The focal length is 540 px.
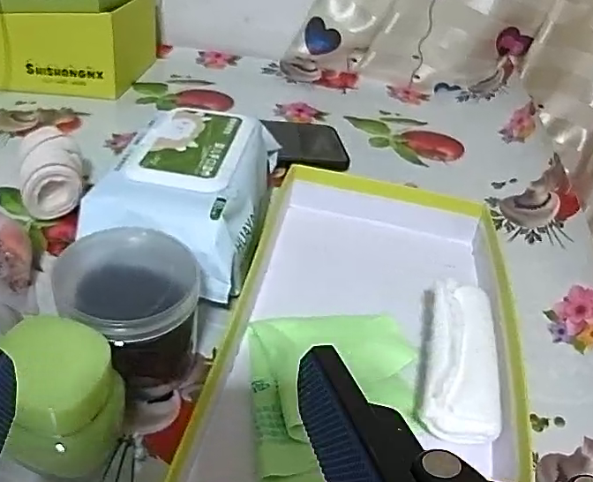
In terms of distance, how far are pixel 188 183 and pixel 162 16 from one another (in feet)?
1.51

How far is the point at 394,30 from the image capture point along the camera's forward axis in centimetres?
59.3

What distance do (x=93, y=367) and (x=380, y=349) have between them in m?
0.15

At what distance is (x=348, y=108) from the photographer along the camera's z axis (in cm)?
59.3

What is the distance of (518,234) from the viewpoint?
1.377 feet

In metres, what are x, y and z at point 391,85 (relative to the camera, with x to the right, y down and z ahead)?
(0.126, -0.192, 0.664)

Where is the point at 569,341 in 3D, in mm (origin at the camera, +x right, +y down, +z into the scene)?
(185, 66, 326)

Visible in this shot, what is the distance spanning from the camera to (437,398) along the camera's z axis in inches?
9.92

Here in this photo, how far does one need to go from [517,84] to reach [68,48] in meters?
0.49

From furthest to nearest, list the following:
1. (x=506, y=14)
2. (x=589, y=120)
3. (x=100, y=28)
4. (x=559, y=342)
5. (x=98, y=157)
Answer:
(x=589, y=120) → (x=506, y=14) → (x=100, y=28) → (x=98, y=157) → (x=559, y=342)

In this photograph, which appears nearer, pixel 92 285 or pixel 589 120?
pixel 92 285

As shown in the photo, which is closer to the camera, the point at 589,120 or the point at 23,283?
the point at 23,283

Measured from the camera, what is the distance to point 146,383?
0.25 meters

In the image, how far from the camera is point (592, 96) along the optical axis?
1.952 feet

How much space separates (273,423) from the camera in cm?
25.0

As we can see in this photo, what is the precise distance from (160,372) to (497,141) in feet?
1.40

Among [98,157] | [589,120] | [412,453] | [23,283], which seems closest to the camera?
[412,453]

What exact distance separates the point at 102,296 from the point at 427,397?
0.16 m

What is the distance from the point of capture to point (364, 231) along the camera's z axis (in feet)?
1.30

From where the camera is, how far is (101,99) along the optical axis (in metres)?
0.54

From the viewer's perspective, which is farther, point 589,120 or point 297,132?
point 589,120

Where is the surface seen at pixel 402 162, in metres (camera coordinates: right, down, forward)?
(0.102, -0.071, 0.502)

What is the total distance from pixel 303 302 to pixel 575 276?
8.06 inches
